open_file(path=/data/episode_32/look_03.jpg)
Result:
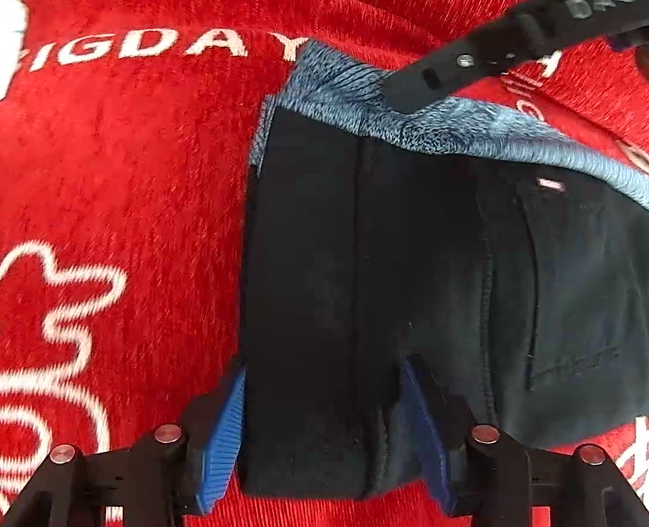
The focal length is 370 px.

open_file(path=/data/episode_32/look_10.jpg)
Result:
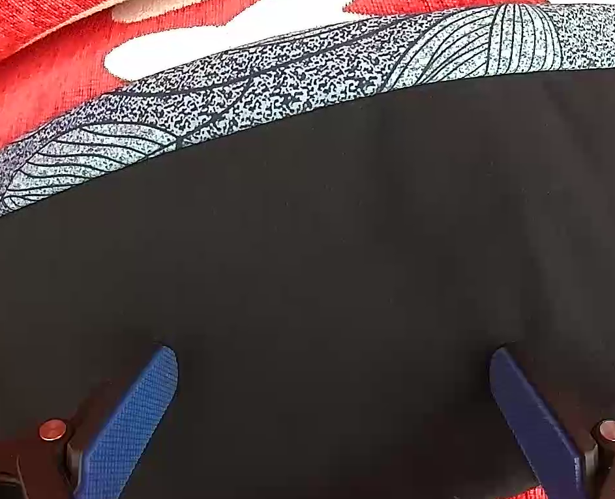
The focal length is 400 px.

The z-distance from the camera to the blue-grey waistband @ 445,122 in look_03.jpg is 0.16 m.
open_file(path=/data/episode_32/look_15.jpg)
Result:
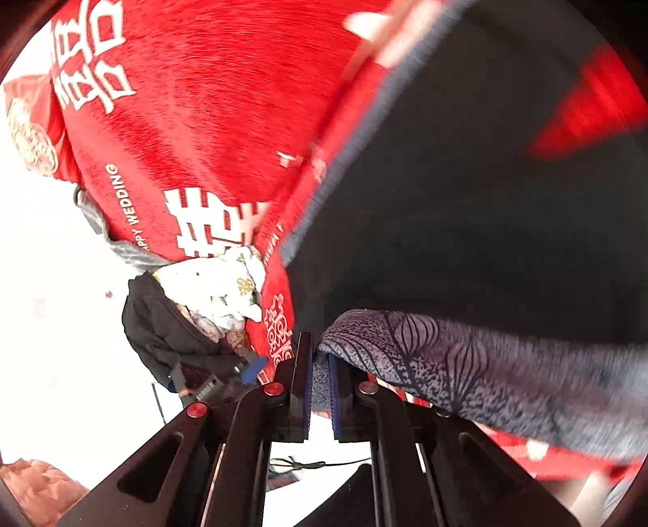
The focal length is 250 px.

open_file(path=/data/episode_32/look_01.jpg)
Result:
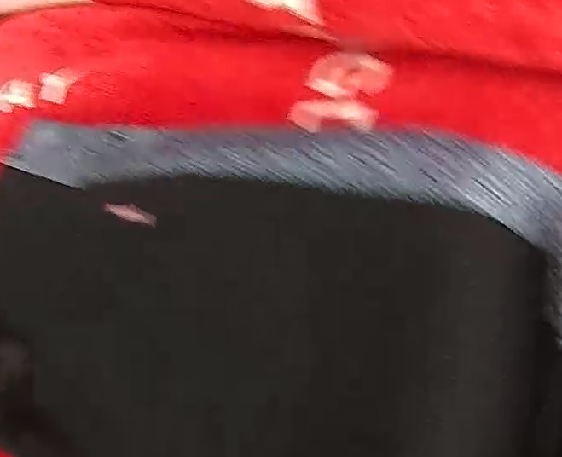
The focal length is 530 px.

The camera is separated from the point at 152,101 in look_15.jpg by 0.25 m.
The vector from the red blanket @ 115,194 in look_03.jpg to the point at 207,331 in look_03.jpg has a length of 0.06 m.
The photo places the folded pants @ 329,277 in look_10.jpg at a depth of 0.12 m.
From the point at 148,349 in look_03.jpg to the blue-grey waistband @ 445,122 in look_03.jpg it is 0.15 m.
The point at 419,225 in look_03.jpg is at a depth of 0.14 m.
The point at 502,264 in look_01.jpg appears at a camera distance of 0.18 m.
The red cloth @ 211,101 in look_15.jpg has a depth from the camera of 0.27 m.
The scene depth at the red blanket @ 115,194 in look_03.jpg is 0.11 m.
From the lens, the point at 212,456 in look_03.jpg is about 0.07 m away.
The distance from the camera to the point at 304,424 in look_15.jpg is 0.07 m.
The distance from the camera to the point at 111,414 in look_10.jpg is 0.08 m.
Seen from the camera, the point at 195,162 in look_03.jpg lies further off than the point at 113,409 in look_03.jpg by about 0.03 m.
